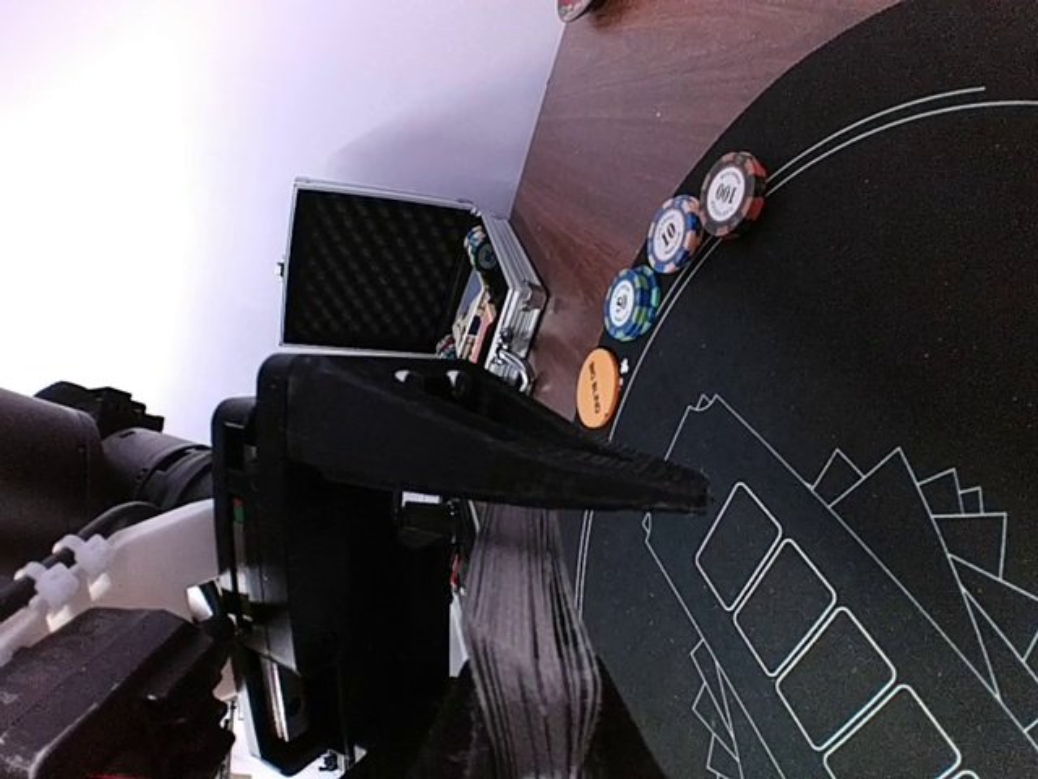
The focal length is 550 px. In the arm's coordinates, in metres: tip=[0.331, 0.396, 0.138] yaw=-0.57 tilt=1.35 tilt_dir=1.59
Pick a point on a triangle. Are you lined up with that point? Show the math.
Triangle: pixel (884, 510)
Spot straight below the gripper: (535, 680)
Offset right in the image ≈ 0.005 m
Offset up in the image ≈ 0.038 m
Image right, in the arm's axes = (cos(yaw), sin(yaw)) = (cos(-0.57), sin(-0.57)) = (0.842, -0.540)
Image up, in the arm's axes = (-sin(yaw), cos(yaw)) = (0.540, 0.842)
Move = offset right × image right + offset up × image up = 0.005 × (0.842, -0.540) + 0.038 × (0.540, 0.842) = (0.025, 0.029) m
Target = tip + move = (0.331, 0.396) + (0.025, 0.029) = (0.356, 0.425) m
Distance to move = √(0.025² + 0.029²) = 0.038 m
Lined up (within 0.02 m)? 0.038 ≥ 0.02, so no
